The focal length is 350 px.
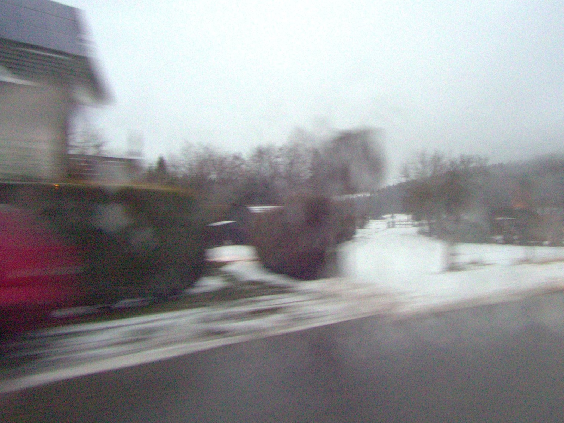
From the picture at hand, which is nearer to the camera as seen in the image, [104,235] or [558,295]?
[104,235]

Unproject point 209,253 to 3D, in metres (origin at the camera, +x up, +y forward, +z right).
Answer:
(-1.07, 9.25, -1.89)

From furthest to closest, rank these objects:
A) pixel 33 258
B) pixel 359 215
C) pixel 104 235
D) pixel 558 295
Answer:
pixel 359 215
pixel 558 295
pixel 104 235
pixel 33 258

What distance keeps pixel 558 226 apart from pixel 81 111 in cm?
3657

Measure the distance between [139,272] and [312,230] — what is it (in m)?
3.70

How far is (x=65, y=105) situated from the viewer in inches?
202

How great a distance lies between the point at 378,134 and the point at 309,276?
3584 mm

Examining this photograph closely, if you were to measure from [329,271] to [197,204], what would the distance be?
3.32 metres

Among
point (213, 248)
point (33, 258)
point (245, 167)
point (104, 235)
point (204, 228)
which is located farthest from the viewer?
point (245, 167)

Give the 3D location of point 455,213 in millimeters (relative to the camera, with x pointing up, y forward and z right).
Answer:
(-172, 36361, 18690)

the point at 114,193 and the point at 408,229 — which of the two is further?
the point at 408,229

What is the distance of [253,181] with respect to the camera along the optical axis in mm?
33056

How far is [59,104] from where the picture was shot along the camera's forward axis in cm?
510

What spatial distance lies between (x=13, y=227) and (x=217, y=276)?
8459 mm

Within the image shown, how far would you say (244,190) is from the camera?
3280cm

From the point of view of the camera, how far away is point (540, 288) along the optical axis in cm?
671

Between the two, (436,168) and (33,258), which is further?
(436,168)

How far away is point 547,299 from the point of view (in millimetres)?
6097

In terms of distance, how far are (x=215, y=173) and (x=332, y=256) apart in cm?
2468

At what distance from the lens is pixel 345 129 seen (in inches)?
283

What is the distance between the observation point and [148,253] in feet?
19.6

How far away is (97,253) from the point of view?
17.8 ft

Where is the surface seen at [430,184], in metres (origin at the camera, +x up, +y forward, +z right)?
(3.00, 38.60, 16.99)
